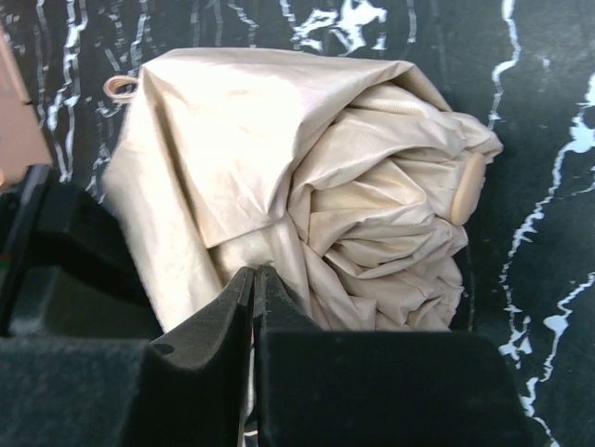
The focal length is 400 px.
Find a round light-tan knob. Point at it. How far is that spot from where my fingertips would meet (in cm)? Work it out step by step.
Where the fingertips would meet: pixel (253, 275), depth ≈ 14.9 cm
Round light-tan knob: pixel (466, 185), depth ≈ 12.9 cm
Ahead = object depth − fingertip depth = 12.9 − 14.9 = -2.0 cm
Right of the fingertips ≈ 6.9 cm
Down from the fingertips ≈ -3.1 cm
Total distance = √(ahead² + right² + down²) = √((-2.0)² + 6.9² + (-3.1)²) = 7.8 cm
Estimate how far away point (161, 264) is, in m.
0.15
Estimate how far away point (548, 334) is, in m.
0.16
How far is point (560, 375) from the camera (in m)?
0.16
